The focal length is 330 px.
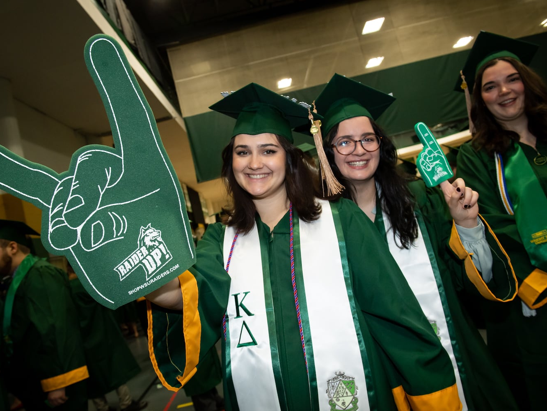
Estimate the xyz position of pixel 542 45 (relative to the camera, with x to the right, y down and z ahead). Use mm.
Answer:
(4041, -2406, 4998)

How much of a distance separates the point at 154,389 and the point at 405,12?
6.99 meters

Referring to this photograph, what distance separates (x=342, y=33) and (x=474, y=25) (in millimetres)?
2161

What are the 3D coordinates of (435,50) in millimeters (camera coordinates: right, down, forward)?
(2683, -2568, 5460)

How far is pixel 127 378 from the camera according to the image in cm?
324

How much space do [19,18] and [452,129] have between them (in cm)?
600

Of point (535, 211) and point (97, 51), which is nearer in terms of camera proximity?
point (97, 51)

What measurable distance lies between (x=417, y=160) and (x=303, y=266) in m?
0.70

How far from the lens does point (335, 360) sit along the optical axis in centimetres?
112

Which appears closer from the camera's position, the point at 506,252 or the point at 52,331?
the point at 506,252

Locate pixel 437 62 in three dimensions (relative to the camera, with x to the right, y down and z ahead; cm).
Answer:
(252, -220, 507)

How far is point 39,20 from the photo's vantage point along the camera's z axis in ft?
11.5

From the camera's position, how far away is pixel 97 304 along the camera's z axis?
336 cm

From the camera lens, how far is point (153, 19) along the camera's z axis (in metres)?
7.84

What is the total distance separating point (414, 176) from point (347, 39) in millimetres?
4832

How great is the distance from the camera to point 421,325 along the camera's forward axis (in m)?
1.08

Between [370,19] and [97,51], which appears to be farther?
[370,19]

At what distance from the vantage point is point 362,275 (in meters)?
1.15

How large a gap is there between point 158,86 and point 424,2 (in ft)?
17.0

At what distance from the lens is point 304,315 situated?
1.17 meters

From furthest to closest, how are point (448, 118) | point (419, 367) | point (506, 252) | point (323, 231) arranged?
point (448, 118) → point (506, 252) → point (323, 231) → point (419, 367)

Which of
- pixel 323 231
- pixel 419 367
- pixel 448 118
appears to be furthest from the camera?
pixel 448 118

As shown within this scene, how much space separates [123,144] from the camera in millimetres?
870
